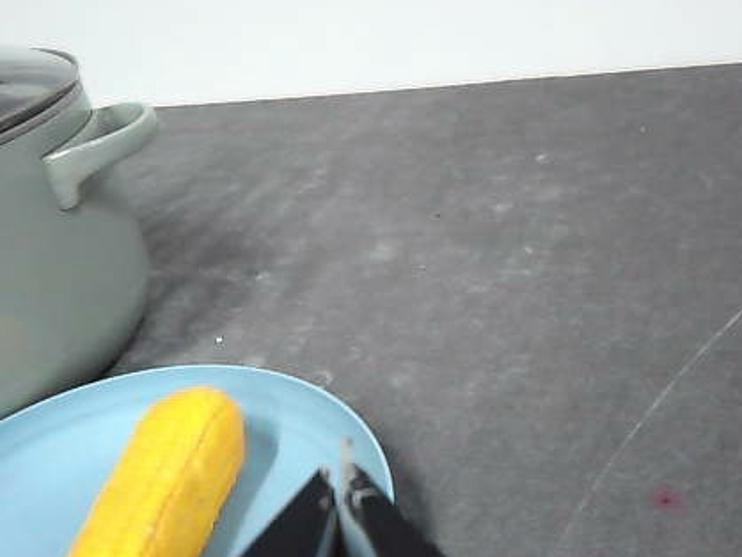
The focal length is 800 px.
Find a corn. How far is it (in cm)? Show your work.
Location: (146, 529)
Endpoints: (97, 499), (200, 549)
Apparent span = √((200 − 97)² + (549 − 499)²) = 114 px
True span ≈ 4.0 cm
Distance = focal length × true span ÷ apparent span = 800 × 4.0 ÷ 114 = 28.1 cm
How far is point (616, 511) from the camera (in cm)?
28.5
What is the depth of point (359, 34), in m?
0.766
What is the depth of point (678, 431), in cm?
31.5
